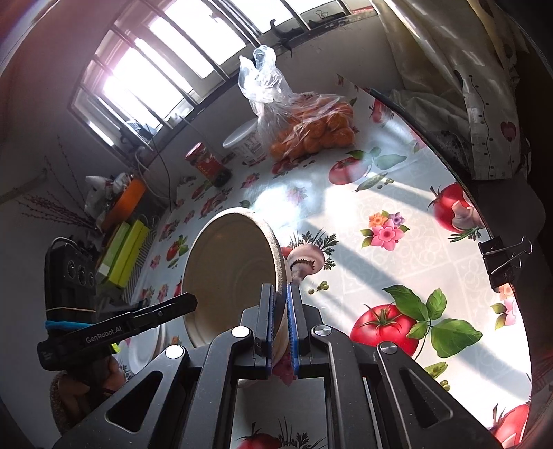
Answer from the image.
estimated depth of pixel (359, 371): 55 mm
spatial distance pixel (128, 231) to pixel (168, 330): 542 mm
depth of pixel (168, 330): 367 mm
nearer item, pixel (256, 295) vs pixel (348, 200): Pixel (256, 295)
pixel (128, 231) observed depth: 703 mm
